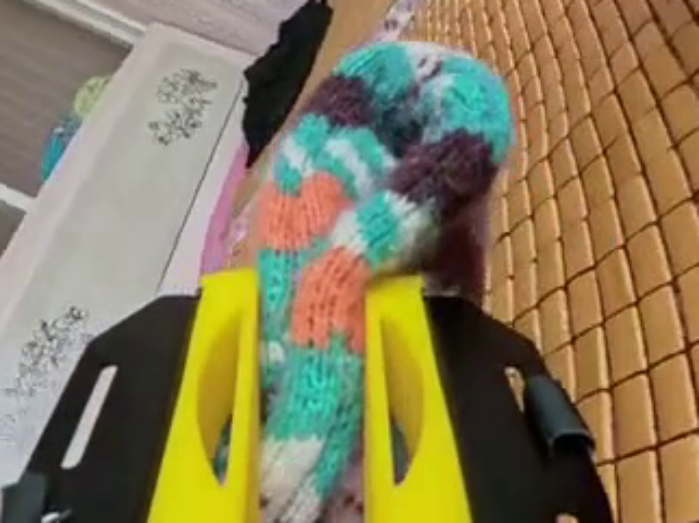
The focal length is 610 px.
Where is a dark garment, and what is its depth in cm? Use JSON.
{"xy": [276, 79], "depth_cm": 176.2}
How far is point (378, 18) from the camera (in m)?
1.146
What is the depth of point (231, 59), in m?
2.209
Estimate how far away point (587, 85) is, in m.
0.420
